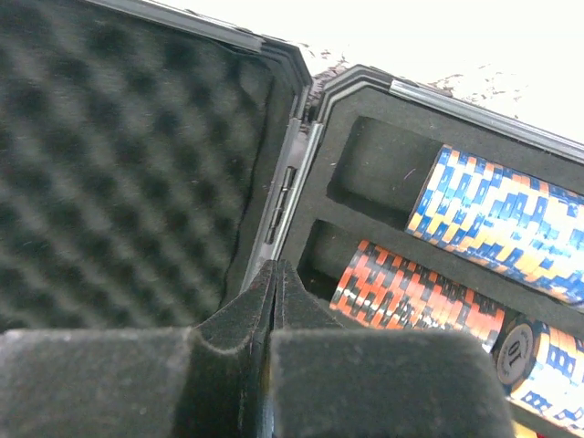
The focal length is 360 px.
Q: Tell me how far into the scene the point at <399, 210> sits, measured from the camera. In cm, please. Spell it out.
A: seventeen centimetres
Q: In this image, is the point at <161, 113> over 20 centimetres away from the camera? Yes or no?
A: no
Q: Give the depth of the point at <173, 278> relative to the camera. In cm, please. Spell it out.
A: twenty centimetres
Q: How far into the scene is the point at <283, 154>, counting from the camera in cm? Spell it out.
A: sixteen centimetres
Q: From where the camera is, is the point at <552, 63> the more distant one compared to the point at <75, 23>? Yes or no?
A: yes
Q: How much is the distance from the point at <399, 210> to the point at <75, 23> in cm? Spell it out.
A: fifteen centimetres
